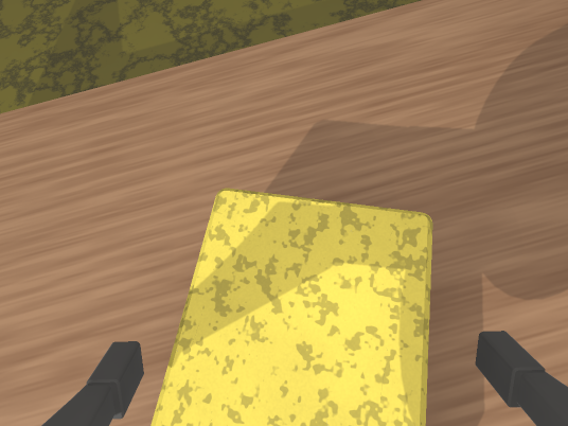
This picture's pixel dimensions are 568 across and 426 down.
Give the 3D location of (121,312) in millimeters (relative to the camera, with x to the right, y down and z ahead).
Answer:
(-67, 41, 160)

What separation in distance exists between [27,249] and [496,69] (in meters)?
0.239

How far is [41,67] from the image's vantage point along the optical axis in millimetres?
1375

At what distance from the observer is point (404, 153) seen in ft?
0.589

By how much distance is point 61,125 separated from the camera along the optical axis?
20.5cm

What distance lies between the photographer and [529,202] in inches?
6.48

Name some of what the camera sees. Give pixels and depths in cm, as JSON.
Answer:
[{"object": "sponge", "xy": [300, 338], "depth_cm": 11.4}]

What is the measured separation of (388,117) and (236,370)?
0.442 ft

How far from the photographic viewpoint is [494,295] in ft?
0.494

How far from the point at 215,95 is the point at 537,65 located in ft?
0.525

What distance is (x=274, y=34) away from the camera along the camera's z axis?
1.337 m

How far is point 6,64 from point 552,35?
171.9 centimetres

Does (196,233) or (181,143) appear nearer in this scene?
(196,233)

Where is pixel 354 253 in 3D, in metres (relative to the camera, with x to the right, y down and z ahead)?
(0.022, 0.013, 0.124)

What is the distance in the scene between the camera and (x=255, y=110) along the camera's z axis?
7.77 inches

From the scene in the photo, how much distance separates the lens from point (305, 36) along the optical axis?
216 millimetres
